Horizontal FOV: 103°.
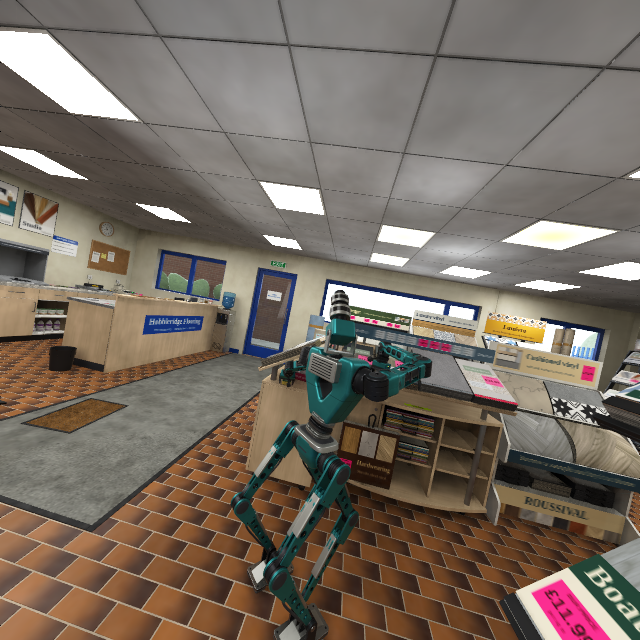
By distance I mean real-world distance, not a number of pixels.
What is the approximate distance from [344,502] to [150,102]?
2.695 metres

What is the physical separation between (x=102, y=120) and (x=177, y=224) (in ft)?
10.484

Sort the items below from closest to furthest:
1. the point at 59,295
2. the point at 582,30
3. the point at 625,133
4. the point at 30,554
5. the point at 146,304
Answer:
1. the point at 582,30
2. the point at 30,554
3. the point at 625,133
4. the point at 146,304
5. the point at 59,295

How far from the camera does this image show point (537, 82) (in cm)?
111.9

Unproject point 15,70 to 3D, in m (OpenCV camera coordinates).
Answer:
(-2.012, -1.648, 1.662)

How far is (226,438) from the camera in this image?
2.333 meters

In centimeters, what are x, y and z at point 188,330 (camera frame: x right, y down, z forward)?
(-252.5, 20.2, 483.1)

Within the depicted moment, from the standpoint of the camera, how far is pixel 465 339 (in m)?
4.458

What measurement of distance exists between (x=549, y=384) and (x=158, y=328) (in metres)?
5.029

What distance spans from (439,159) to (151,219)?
5.414 meters

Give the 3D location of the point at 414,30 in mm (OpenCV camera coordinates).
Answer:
(381, -1168, 1015)

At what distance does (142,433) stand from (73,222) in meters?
5.018

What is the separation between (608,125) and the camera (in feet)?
4.107

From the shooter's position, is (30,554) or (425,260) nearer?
(30,554)

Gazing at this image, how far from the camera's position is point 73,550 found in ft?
3.850

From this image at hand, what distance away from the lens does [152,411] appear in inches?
100.39

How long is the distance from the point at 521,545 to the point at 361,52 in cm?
307.5

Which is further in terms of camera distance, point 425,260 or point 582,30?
point 425,260

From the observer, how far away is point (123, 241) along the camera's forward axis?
231.13 inches

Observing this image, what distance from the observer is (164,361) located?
4.255m

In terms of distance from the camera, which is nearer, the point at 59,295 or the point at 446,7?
the point at 446,7

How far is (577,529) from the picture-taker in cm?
192.4

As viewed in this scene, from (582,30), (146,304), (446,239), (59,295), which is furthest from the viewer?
(59,295)
